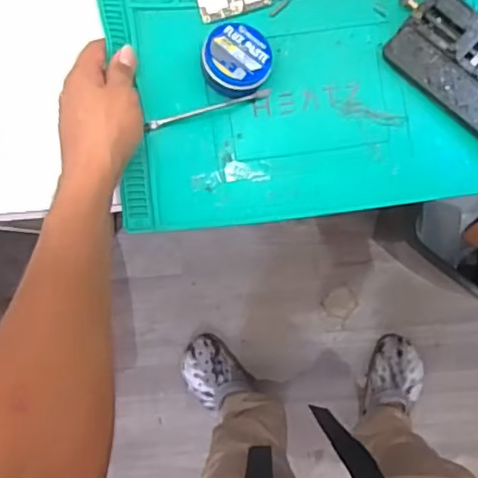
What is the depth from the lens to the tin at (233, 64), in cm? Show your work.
Opposite edges: (237, 22), (237, 97)
Actual size across the view ≈ 7.0 cm
Apparent size = 97 − 22 = 75 px
Focal length ≈ 600 px
Depth = focal length × actual size ÷ apparent size = 600 × 7.0 ÷ 75 = 56.0 cm
